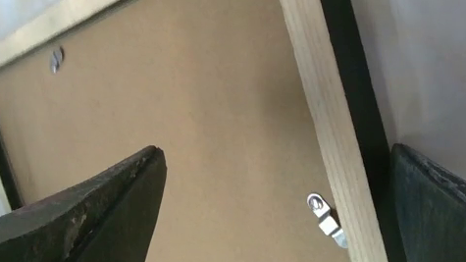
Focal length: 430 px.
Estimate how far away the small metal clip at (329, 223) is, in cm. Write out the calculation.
Real size ≈ 2.3 cm
Opposite edges: (314, 193), (341, 246)
Apparent size = √((341 - 314)² + (246 - 193)²) = 59 px
Distance = focal length · real size / apparent size = 430 · 2.3 / 59 = 16.8 cm
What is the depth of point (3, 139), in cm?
34.7
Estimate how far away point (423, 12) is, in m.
0.133
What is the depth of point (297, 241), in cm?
17.6
